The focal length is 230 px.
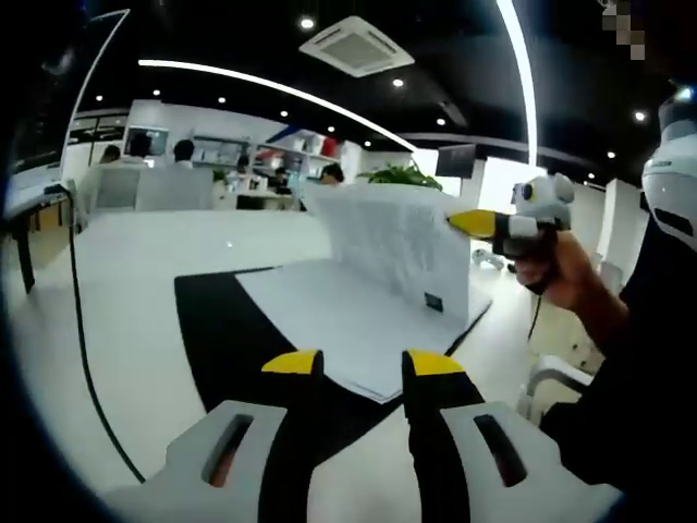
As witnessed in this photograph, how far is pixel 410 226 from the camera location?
0.280m

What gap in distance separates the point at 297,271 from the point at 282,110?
5.821m

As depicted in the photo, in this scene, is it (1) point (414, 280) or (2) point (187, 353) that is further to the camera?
(1) point (414, 280)

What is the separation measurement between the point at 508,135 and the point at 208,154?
639.4cm

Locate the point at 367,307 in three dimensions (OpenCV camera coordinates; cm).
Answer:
(1.2, 7.3, 31.8)

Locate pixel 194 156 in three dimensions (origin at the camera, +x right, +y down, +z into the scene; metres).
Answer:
(-3.394, -2.045, 3.530)

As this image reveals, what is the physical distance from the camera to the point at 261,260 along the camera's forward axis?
0.421m

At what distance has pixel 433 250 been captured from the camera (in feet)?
0.886

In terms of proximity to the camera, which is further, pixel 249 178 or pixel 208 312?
pixel 249 178

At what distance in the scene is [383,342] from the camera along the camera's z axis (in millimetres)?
241

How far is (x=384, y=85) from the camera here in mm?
3170

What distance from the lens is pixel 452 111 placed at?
140.46 inches

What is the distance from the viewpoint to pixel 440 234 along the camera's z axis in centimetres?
24.9

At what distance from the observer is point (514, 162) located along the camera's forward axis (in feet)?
13.535

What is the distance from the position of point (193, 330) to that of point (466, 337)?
0.332 m

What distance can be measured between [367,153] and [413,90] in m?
3.137

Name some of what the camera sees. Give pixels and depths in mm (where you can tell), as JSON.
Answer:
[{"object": "bound document", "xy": [349, 316], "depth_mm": 285}, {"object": "table", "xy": [131, 251]}, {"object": "lifted page", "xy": [392, 248], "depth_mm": 333}]

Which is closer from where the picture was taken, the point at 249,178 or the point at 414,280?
the point at 414,280
